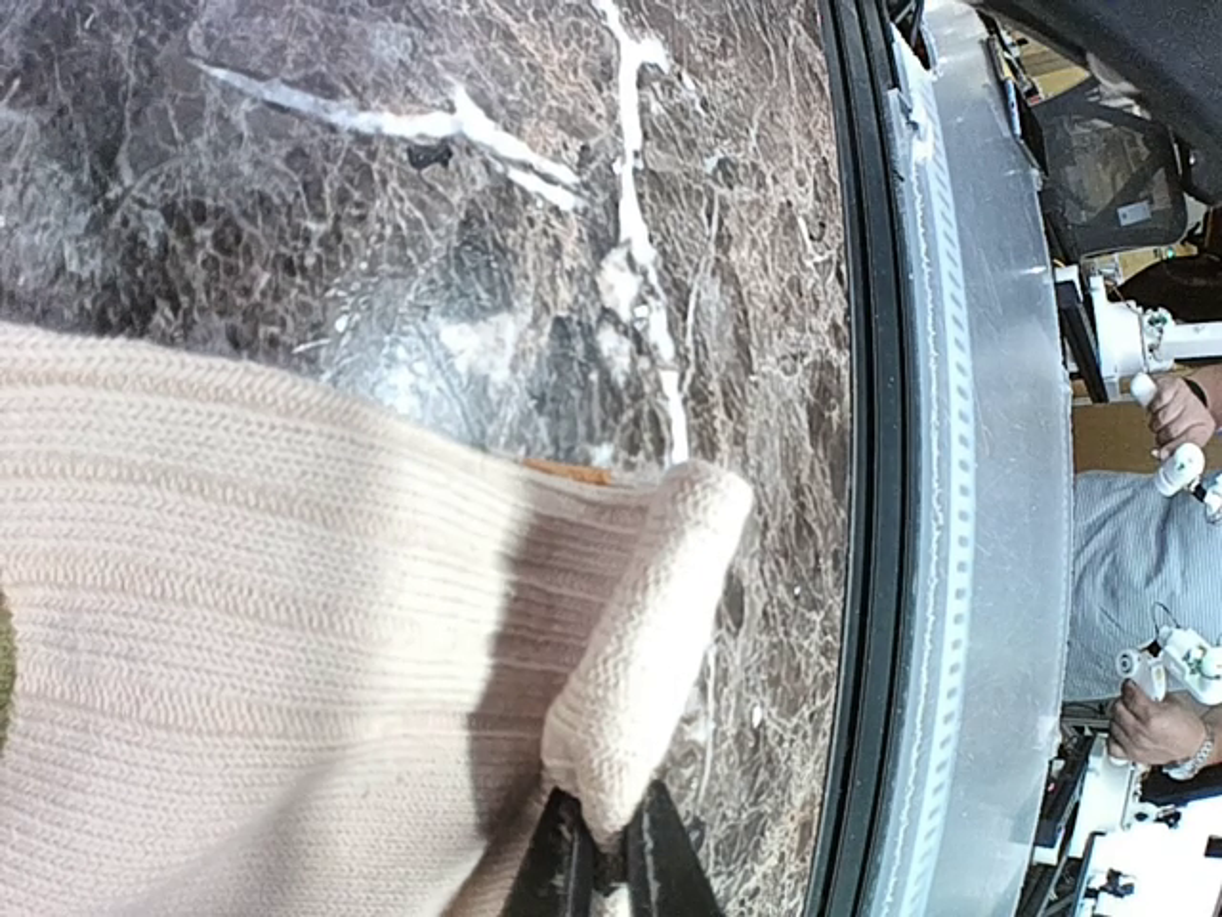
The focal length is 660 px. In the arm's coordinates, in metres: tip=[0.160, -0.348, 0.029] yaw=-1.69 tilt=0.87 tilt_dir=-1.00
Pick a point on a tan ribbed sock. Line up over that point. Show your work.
Tan ribbed sock: at (308, 619)
Spot straight below the gripper: (538, 772)
Offset right in the image ≈ -0.043 m
Offset up in the image ≈ 0.033 m
Image right, in the arm's axes = (cos(yaw), sin(yaw)) = (cos(-1.69), sin(-1.69)) = (-0.119, -0.993)
Image up, in the arm's axes = (-sin(yaw), cos(yaw)) = (0.993, -0.119)
Move = offset right · image right + offset up · image up = -0.043 · (-0.119, -0.993) + 0.033 · (0.993, -0.119) = (0.038, 0.039) m
New position = tip + move = (0.160, -0.348) + (0.038, 0.039) = (0.198, -0.309) m
Length of the move = √(0.038² + 0.039²) = 0.054 m
Lined up already (within 0.02 m)? 0.054 ≥ 0.02, so no
